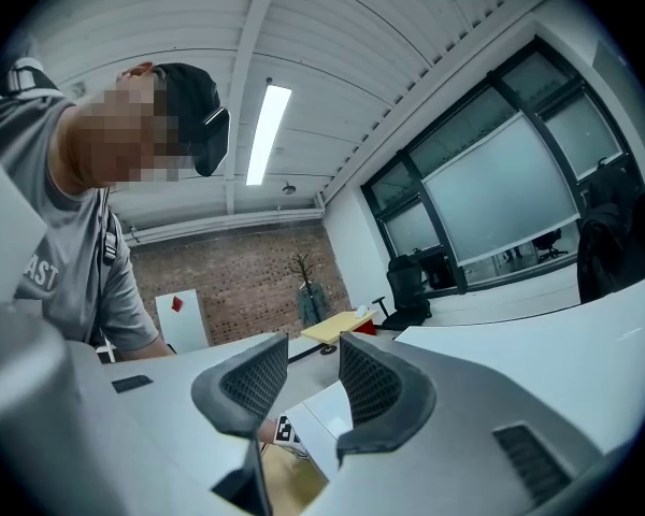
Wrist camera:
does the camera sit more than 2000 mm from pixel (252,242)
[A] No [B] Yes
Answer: [B]
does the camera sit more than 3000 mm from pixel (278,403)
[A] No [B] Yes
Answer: [A]
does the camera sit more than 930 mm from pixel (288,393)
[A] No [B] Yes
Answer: [B]
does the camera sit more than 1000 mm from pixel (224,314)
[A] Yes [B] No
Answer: [A]
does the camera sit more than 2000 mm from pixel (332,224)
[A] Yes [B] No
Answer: [A]
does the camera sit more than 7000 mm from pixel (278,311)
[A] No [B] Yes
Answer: [A]
